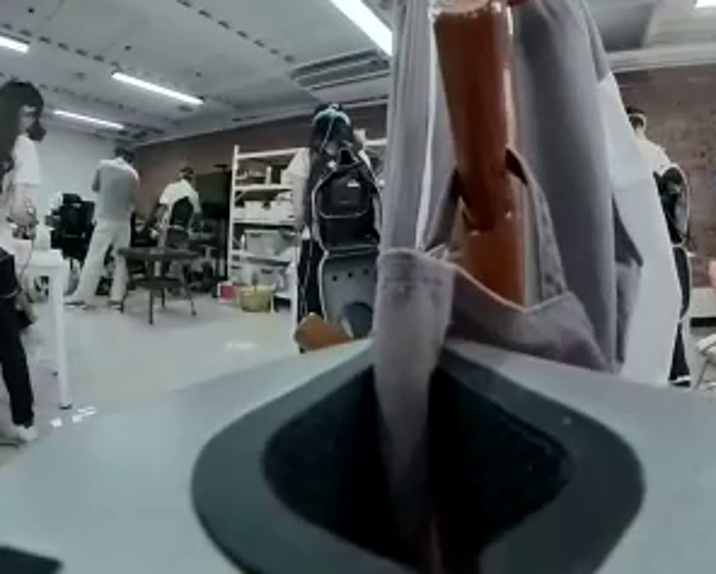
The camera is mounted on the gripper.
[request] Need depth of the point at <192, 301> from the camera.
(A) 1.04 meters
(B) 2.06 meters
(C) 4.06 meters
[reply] C
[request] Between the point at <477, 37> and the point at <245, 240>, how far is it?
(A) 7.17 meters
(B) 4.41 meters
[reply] B
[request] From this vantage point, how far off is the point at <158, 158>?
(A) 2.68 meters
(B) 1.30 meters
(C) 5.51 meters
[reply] C
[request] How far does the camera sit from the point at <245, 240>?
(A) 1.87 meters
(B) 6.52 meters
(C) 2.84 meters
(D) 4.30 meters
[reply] D
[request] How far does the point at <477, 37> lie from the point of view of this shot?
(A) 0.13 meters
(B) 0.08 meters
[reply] A
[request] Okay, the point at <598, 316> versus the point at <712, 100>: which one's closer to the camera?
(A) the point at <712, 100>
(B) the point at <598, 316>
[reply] B
